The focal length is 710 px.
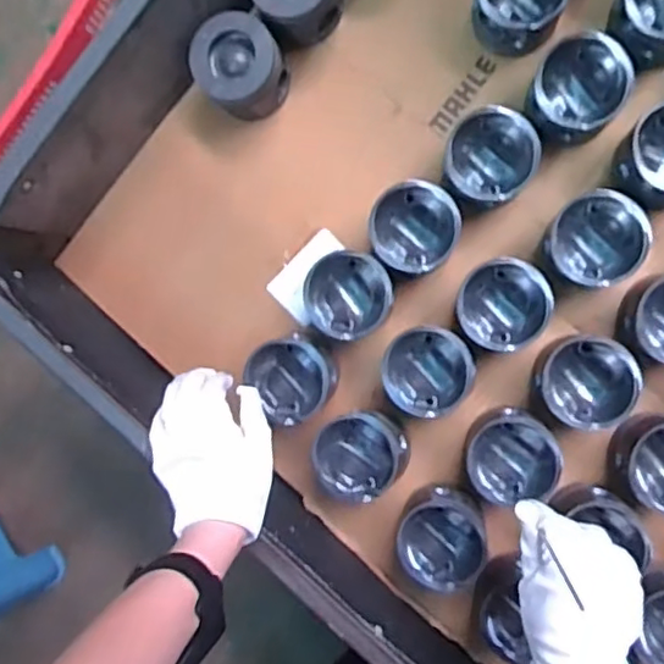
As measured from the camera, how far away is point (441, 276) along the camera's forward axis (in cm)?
74.6

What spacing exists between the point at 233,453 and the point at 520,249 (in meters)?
0.354

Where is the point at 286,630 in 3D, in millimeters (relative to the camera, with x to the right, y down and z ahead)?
(-78, 507, 1201)

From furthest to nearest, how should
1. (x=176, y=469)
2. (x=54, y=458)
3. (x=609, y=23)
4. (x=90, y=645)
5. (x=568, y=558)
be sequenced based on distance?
1. (x=54, y=458)
2. (x=609, y=23)
3. (x=176, y=469)
4. (x=568, y=558)
5. (x=90, y=645)

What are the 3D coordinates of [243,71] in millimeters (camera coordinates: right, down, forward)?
(-89, -261, 709)

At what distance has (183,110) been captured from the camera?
75.9cm

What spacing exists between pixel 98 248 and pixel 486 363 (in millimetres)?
451

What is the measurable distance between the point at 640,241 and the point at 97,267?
573 millimetres

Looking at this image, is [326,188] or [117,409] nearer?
[117,409]

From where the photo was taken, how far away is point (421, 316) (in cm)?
75.2

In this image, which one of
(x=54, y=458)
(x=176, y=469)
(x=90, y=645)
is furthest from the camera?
(x=54, y=458)

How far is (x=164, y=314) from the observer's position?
32.00 inches

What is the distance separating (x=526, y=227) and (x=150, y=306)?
1.391ft

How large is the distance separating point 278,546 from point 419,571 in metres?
0.142

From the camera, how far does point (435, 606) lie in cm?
72.8

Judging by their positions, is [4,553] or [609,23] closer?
[609,23]

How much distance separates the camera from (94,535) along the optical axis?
1.386m

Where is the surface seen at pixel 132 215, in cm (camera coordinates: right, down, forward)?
(-22.6, -13.2, 80.0)

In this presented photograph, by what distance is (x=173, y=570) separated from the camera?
1.653 ft

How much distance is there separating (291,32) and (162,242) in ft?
0.869

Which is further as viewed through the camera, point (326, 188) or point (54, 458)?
point (54, 458)

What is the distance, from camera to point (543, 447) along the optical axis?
64.9 centimetres

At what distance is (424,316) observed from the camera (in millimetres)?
751
